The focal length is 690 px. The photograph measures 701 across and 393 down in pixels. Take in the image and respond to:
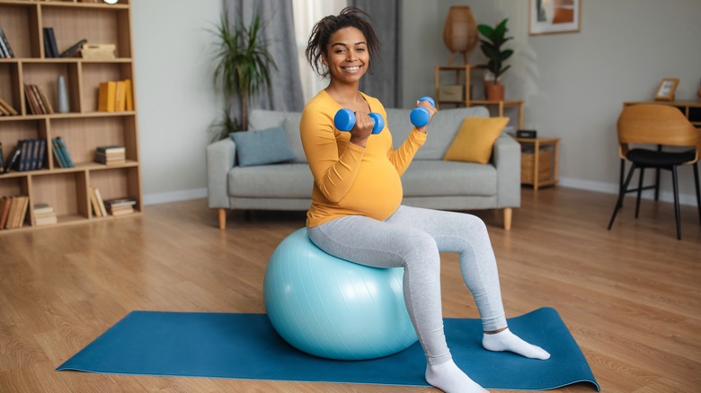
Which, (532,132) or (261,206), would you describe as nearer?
(261,206)

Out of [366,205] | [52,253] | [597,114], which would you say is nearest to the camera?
[366,205]

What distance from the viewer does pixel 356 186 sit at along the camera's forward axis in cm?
227

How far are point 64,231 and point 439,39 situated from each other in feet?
13.5

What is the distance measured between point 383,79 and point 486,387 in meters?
4.90

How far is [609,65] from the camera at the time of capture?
18.0 feet

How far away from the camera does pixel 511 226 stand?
4441 mm

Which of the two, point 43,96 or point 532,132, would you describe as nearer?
point 43,96

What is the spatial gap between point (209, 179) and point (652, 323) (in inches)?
109

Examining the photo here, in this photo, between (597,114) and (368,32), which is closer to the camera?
(368,32)

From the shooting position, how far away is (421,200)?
14.4ft

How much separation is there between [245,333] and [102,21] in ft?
10.5

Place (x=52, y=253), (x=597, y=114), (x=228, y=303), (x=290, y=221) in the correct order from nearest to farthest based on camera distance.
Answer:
(x=228, y=303), (x=52, y=253), (x=290, y=221), (x=597, y=114)

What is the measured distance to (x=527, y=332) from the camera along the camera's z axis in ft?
8.50

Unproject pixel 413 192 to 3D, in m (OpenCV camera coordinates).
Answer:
(0.40, -0.03, 4.33)

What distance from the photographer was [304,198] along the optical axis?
442 cm

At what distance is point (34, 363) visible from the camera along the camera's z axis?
2398 mm

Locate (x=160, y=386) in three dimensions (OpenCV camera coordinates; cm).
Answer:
(-61, 61, 221)

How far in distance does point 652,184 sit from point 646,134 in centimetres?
118

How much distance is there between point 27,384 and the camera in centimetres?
223

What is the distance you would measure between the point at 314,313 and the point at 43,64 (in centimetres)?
344

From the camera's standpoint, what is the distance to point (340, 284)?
2242mm

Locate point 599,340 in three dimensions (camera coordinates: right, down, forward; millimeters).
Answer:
(919, 532, 2547)
